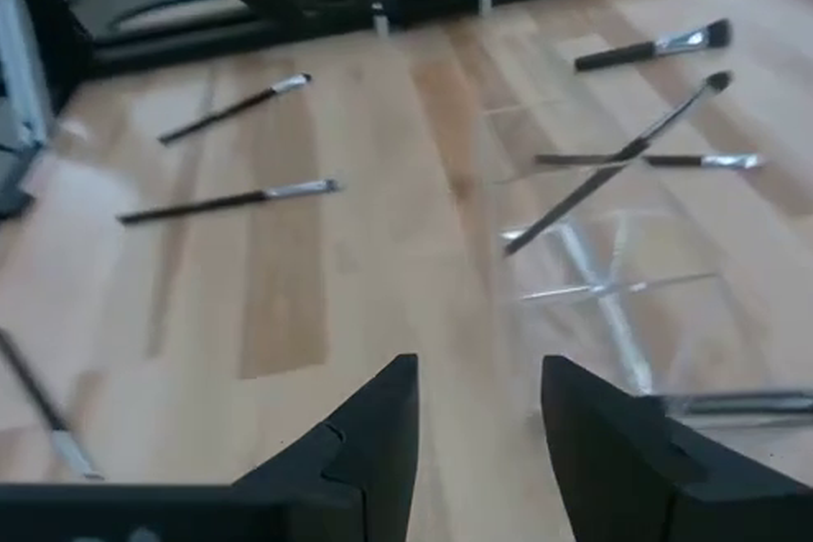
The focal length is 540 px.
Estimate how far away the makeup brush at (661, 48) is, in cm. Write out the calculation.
Real span ≈ 13.1 cm
Opposite edges: (580, 70), (732, 30)
Span in the image = √((732 − 580)² + (70 − 30)²) = 157 px
Depth = focal length × real span / span in the image = 540 × 13.1 / 157 = 45.1 cm
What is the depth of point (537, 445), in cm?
22.6
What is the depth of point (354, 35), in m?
0.53
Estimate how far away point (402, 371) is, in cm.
9.7
